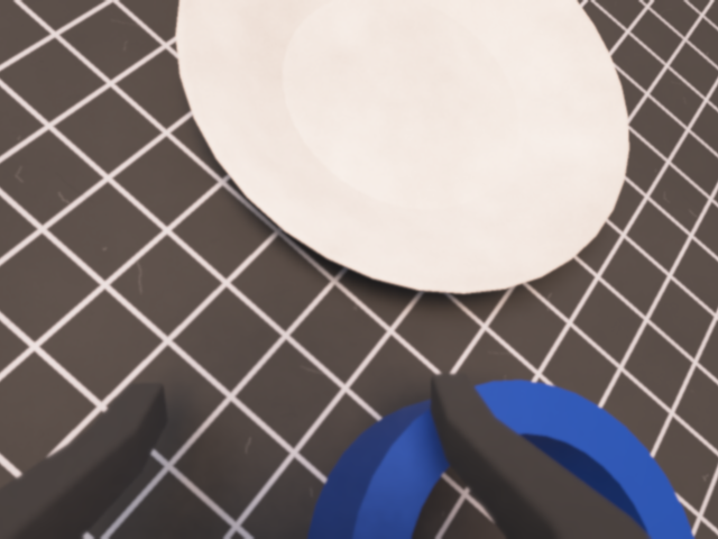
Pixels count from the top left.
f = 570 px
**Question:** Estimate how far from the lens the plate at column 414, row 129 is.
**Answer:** ~24.3 cm

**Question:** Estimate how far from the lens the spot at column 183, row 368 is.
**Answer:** ~18.8 cm

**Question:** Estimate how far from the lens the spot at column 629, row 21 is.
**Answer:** ~31.5 cm

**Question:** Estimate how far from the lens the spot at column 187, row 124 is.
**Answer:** ~21.8 cm

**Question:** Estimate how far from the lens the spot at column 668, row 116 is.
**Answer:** ~29.9 cm

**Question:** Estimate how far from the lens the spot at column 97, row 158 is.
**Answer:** ~20.3 cm

